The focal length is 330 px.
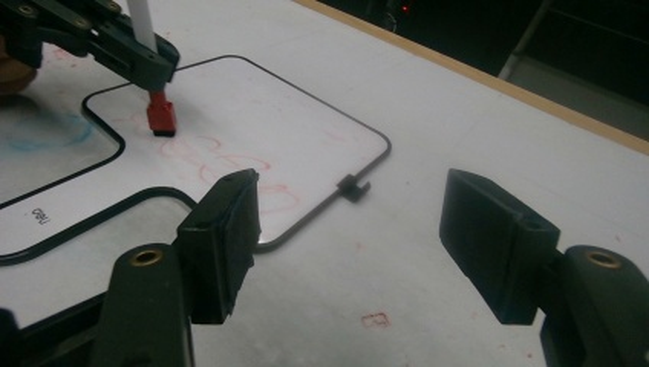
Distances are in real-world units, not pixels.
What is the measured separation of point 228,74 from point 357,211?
19.4 centimetres

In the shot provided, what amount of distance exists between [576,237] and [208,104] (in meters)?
0.302

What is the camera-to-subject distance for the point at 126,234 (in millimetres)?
181

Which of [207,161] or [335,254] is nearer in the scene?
[335,254]

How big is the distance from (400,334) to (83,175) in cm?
20.6

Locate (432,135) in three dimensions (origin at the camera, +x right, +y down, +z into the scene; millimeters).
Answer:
(101, -45, 309)

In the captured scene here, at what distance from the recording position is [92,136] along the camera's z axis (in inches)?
9.15

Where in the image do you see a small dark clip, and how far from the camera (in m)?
(354, 188), 0.233 m

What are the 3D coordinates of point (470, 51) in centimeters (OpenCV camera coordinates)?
(67.0, -60.3, 151.1)

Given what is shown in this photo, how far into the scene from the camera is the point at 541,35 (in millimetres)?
1331

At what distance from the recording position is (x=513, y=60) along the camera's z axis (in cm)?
143.2

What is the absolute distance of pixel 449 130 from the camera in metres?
0.320

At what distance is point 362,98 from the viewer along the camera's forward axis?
0.335m

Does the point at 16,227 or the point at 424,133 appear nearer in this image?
the point at 16,227

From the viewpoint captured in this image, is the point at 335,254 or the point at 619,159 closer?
the point at 335,254

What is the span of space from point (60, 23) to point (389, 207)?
21.6 cm

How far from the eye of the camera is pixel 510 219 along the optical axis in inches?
2.92

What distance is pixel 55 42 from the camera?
6.91 inches
